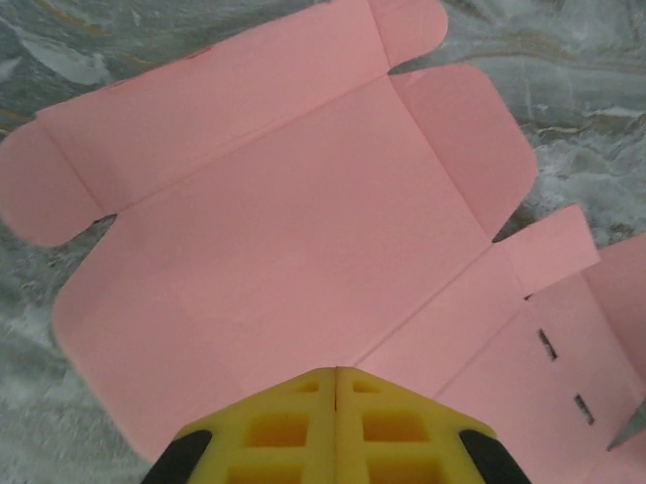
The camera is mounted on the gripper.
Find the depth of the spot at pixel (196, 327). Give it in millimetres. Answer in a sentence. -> The spot at pixel (196, 327) sits 151 mm from the camera.
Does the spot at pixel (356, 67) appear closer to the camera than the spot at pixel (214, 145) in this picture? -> no
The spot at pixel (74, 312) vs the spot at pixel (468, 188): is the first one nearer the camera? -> yes
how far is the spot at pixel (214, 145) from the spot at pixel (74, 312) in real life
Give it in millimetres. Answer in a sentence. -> The spot at pixel (74, 312) and the spot at pixel (214, 145) are 81 mm apart.
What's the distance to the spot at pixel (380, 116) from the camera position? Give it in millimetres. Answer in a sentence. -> The spot at pixel (380, 116) sits 194 mm from the camera.
